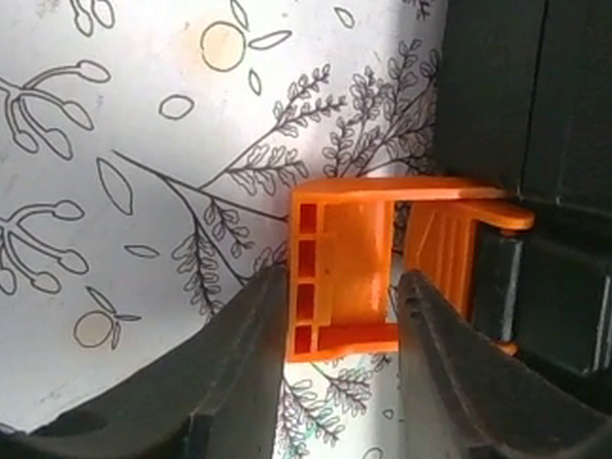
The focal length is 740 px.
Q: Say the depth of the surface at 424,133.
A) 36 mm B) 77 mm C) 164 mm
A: C
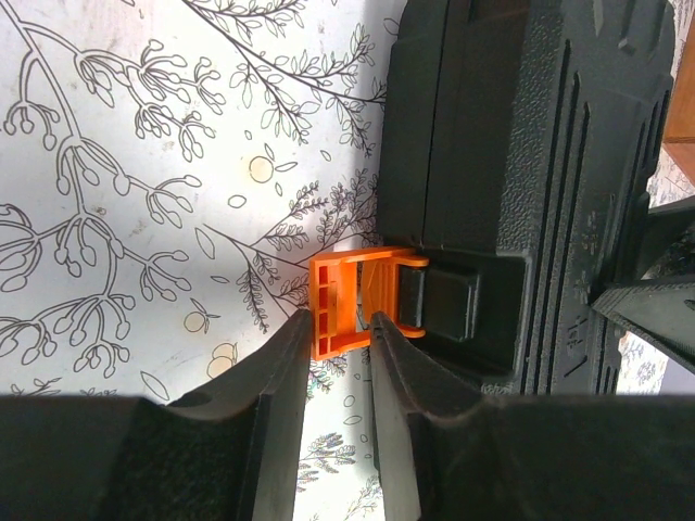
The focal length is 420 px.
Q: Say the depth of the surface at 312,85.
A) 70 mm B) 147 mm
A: B
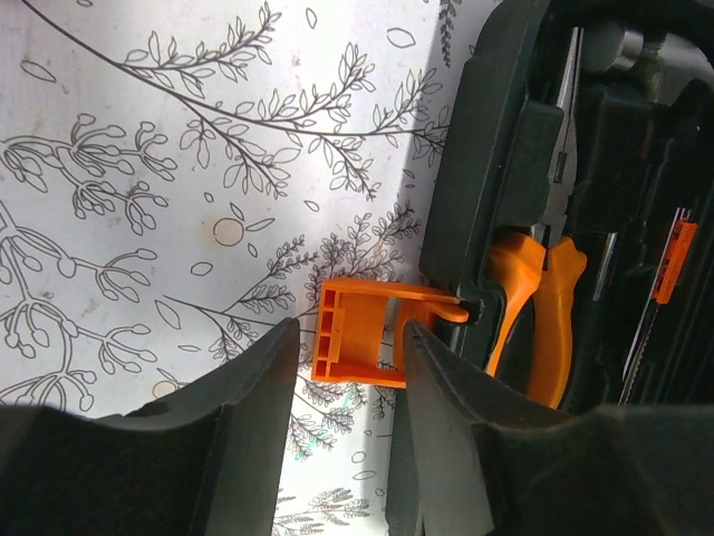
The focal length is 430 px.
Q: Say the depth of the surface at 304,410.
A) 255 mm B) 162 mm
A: B
